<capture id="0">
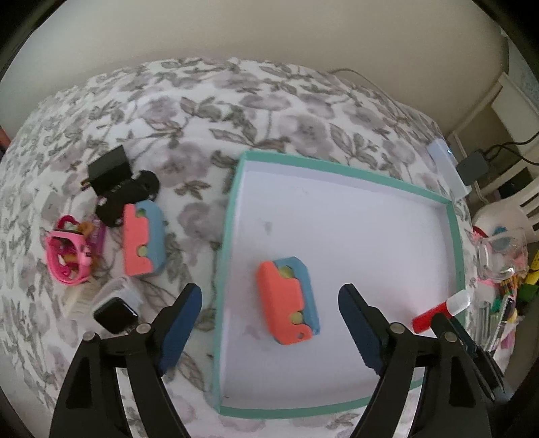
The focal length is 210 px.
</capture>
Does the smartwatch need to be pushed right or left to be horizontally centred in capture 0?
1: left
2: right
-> 2
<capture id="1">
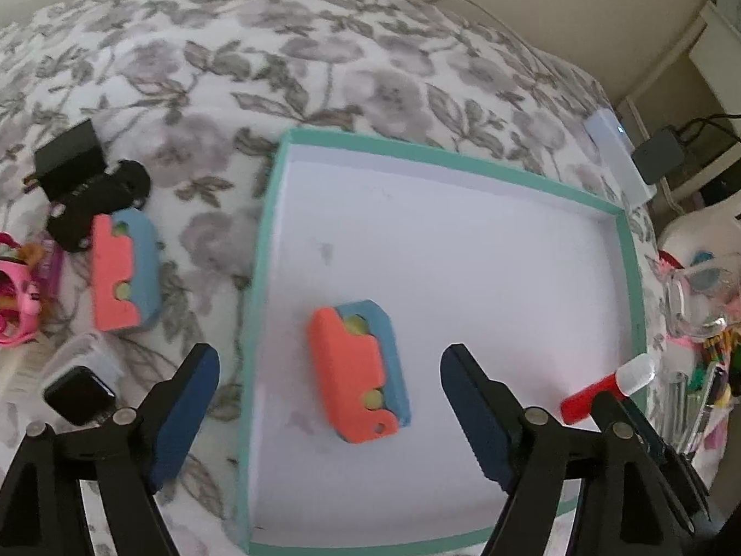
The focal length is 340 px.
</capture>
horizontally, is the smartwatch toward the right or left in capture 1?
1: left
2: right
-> 1
